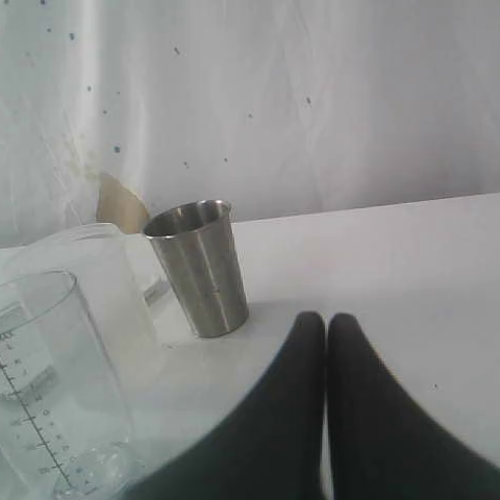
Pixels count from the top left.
Seen from the camera, does reaching the tall tapered stainless steel tumbler located at <191, 239> from its left put the hand between the measuring cup located at <59, 424> and the tall tapered stainless steel tumbler located at <191, 239>? Format: JSON
=> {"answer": "yes"}
Is a right pan the correct fix for the measuring cup located at <59, 424> being off-centre? Format: JSON
=> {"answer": "no"}
